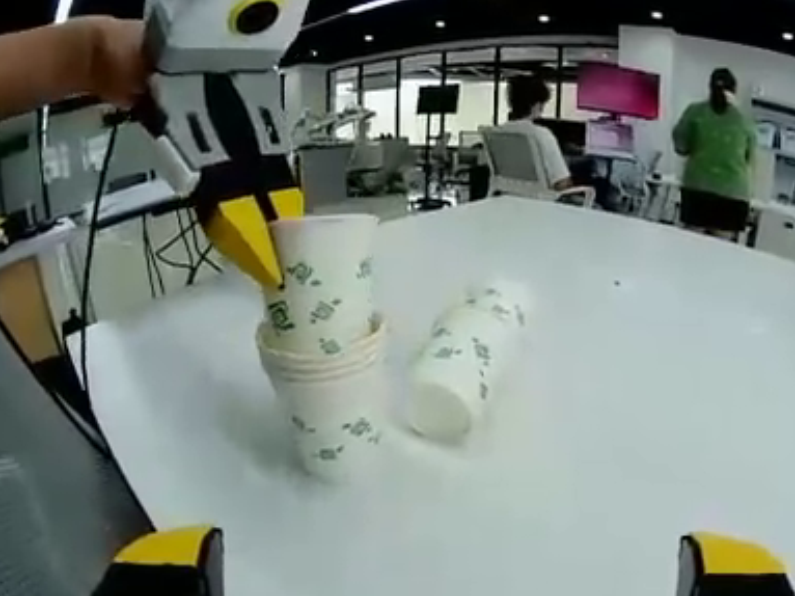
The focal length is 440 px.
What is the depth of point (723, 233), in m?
2.086
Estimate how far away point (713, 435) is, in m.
0.301
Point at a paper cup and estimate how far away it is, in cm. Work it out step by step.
Pixel: (318, 312)
Endpoints: (317, 353), (323, 216)
Span in the image = sqrt((323 - 317)**2 + (353 - 216)**2) = 137 px
Physical span ~ 6.8 cm
Distance from the camera = focal length * physical span / span in the image = 440 * 6.8 / 137 = 21.8 cm
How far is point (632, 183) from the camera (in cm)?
355.7
